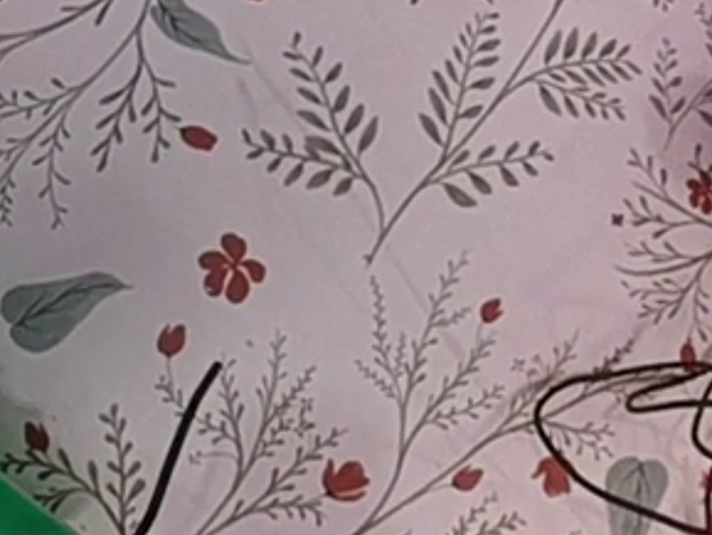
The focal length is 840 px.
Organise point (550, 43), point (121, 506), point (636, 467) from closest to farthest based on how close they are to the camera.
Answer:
point (121, 506) < point (636, 467) < point (550, 43)

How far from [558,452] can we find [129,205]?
12.9 centimetres

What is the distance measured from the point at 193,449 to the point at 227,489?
13 millimetres

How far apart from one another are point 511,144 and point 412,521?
10.7 centimetres

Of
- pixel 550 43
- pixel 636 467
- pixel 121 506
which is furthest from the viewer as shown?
pixel 550 43

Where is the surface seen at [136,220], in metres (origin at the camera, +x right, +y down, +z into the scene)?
(-0.056, -0.012, 0.211)

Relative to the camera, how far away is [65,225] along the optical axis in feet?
0.68

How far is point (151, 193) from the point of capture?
21.3 cm

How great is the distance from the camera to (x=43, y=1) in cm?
22.0

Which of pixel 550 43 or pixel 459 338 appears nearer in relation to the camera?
pixel 459 338

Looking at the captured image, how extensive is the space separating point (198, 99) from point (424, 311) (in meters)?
0.08

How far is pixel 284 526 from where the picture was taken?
0.656 feet

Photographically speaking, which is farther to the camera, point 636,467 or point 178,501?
point 636,467

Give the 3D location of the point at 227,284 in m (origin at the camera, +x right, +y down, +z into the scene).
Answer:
(-0.032, 0.004, 0.211)

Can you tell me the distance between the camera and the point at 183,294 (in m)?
0.21

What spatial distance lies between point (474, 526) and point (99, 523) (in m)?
0.09

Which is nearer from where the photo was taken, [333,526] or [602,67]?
[333,526]

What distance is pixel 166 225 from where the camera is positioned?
0.21 meters

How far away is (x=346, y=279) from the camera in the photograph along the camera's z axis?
217 millimetres

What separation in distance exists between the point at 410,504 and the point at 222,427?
0.05 metres

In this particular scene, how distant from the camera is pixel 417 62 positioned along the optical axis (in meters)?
0.23

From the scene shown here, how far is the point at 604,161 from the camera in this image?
0.24m

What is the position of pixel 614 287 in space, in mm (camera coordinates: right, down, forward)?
(72, 6, 229)
